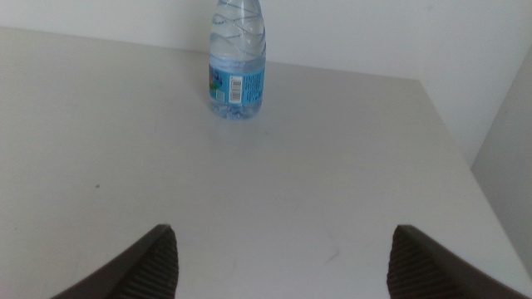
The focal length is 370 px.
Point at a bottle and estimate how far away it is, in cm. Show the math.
Position in the image: (237, 70)
Endpoints: (209, 59), (265, 59)
Size in the image = 265 - 209 = 56 px
Physical size: about 6.3 cm
Distance from the camera = focal length * physical size / size in the image = 370 * 6.3 / 56 = 41.6 cm
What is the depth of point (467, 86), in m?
0.598
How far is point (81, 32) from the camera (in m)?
0.623
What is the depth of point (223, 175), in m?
0.366
